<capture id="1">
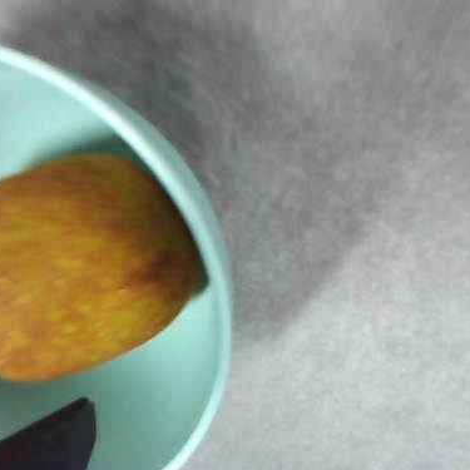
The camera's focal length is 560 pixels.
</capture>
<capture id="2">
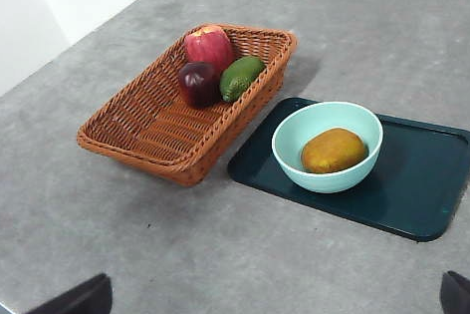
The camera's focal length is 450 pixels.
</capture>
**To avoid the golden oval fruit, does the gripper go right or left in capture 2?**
Left

